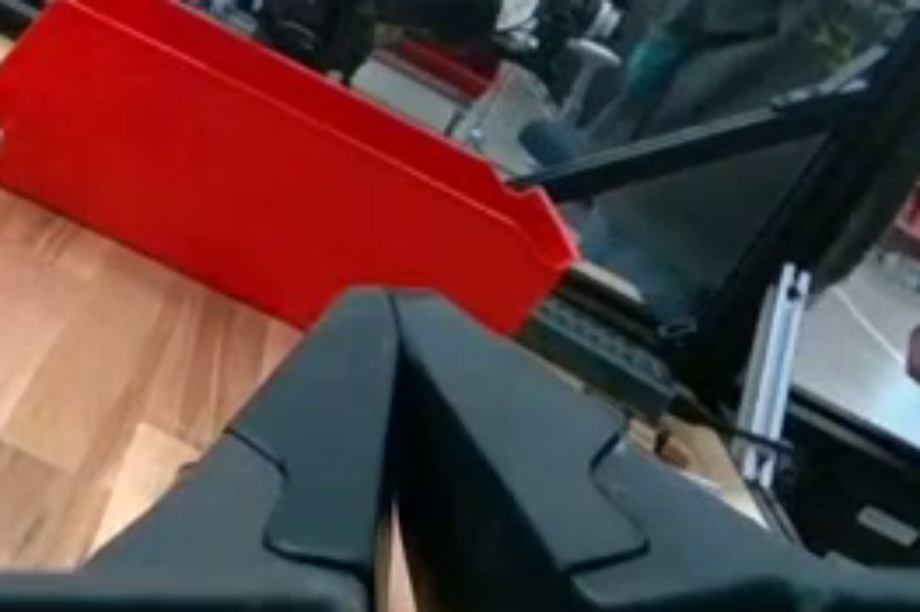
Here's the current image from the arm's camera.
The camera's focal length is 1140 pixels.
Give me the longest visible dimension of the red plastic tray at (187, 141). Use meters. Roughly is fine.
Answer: 0.28
